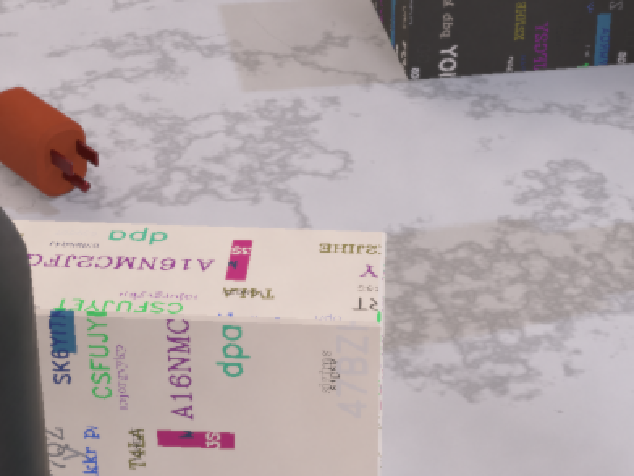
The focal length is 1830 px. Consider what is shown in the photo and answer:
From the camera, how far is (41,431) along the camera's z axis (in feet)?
0.993

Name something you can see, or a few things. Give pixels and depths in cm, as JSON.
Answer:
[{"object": "charger", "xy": [38, 143], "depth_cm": 76.0}]

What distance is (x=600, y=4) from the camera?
868mm

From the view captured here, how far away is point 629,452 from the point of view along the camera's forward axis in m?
0.630

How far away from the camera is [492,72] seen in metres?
0.877

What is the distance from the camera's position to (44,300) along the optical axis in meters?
0.380

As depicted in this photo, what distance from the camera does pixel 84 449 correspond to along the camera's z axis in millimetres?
395

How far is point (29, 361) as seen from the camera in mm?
291

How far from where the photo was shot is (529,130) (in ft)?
2.723
